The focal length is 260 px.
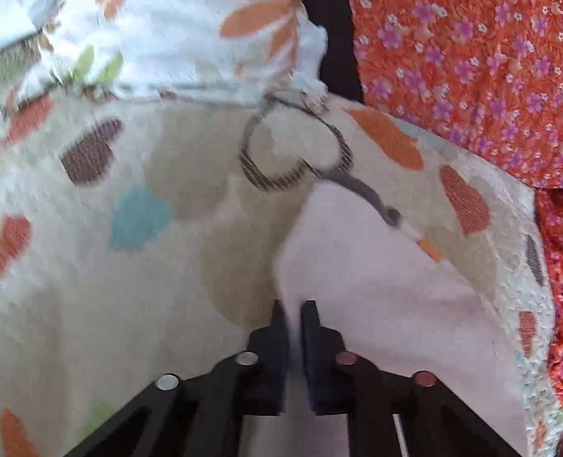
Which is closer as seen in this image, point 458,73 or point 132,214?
point 132,214

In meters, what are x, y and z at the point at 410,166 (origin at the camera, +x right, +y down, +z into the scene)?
(0.134, -0.066, 0.242)

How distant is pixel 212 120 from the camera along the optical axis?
219mm

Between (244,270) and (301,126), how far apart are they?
0.496 feet

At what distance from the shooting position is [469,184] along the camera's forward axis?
258mm

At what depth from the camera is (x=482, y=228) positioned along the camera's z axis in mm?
225

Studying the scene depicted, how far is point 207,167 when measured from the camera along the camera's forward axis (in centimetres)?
19.3

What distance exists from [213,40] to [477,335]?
0.337 metres

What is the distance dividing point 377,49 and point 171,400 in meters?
0.376

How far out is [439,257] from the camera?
17.7 centimetres

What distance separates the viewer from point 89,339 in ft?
0.382

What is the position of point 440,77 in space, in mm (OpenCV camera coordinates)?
(210, -207, 255)

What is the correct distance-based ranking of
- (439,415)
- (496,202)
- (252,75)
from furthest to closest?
1. (496,202)
2. (252,75)
3. (439,415)

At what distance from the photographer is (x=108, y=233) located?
154 millimetres

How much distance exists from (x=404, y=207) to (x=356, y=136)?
0.294 ft

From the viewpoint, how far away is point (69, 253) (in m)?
0.140

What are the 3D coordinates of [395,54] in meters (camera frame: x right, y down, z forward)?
(0.145, -0.228, 0.255)

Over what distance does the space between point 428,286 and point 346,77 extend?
0.930ft

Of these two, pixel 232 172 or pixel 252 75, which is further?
pixel 252 75

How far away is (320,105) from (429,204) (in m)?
0.150

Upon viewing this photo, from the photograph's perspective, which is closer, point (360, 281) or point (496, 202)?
point (360, 281)

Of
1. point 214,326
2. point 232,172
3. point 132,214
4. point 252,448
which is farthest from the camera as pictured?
point 232,172

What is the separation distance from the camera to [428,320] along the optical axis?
14.0 cm
